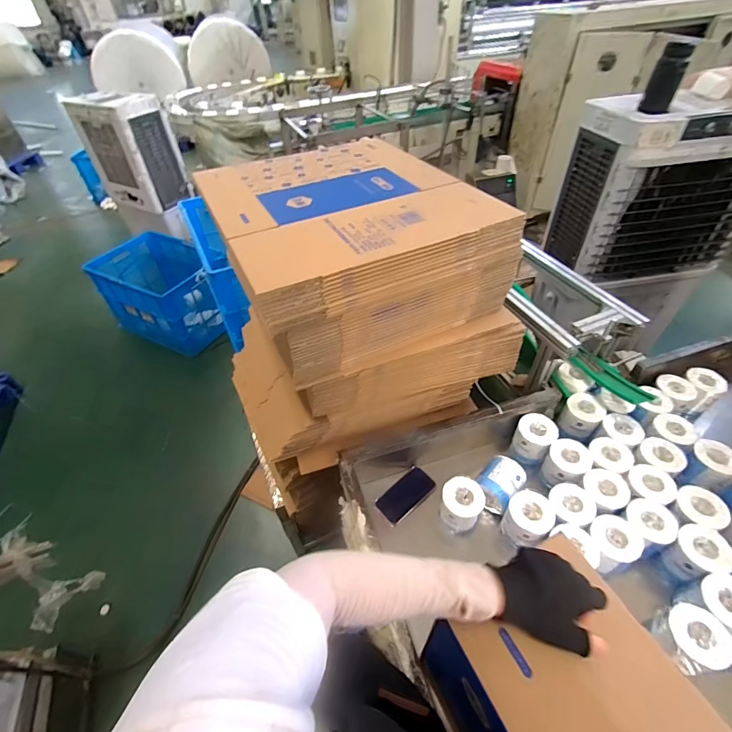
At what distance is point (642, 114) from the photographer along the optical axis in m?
1.36

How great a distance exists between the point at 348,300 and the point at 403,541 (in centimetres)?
62.4

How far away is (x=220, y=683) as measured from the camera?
0.20 meters

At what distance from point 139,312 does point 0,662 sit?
1803 millimetres

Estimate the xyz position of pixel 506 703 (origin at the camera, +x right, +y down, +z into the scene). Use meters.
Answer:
(0.170, 0.410, 0.470)

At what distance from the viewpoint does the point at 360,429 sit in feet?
3.30

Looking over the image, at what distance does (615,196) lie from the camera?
4.814 ft

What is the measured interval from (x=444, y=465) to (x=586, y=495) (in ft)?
1.15

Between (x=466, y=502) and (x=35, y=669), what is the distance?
1.43 meters

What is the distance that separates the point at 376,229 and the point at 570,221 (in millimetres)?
1424

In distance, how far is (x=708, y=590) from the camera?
0.74 meters

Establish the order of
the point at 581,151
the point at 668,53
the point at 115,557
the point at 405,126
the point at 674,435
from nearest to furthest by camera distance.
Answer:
the point at 674,435 → the point at 668,53 → the point at 581,151 → the point at 115,557 → the point at 405,126

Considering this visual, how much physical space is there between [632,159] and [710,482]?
110.6cm

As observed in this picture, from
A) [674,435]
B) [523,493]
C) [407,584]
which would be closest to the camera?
[407,584]

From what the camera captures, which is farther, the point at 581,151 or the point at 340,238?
the point at 581,151

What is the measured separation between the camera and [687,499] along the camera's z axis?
34.43 inches

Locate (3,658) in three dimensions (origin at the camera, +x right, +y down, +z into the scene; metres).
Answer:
(-1.111, 0.892, 1.149)

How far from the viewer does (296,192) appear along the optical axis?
2.679 feet

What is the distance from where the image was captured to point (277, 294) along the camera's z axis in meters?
0.58

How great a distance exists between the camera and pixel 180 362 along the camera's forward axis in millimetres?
2040

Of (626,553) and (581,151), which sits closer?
(626,553)

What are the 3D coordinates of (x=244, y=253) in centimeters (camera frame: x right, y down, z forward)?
(-20.7, -19.1, 63.9)

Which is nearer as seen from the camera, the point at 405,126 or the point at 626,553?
the point at 626,553
